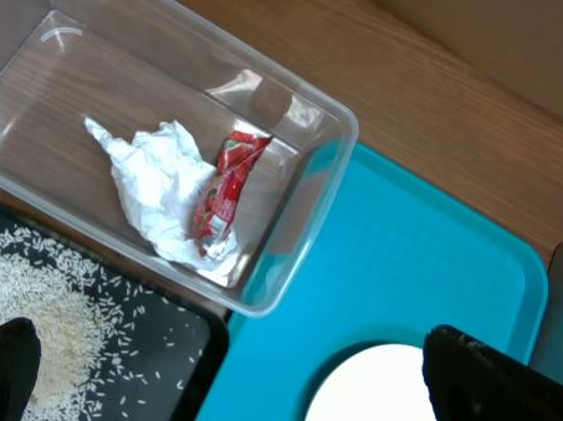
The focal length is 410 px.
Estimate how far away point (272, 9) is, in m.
0.45
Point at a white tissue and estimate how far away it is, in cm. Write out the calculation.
Location: (162, 173)
Endpoints: (126, 214), (210, 177)
Size in the image = √((210 - 126)² + (214 - 177)²) = 92 px
True size ≈ 8.2 cm
Depth = focal length · true size / size in the image = 410 · 8.2 / 92 = 36.5 cm
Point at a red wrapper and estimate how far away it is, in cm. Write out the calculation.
Location: (245, 145)
Endpoints: (208, 183), (239, 197)
Size in the image = √((239 - 208)² + (197 - 183)²) = 34 px
True size ≈ 3.1 cm
Depth = focal length · true size / size in the image = 410 · 3.1 / 34 = 37.4 cm
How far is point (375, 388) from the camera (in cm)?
39.6
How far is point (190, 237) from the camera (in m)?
0.35
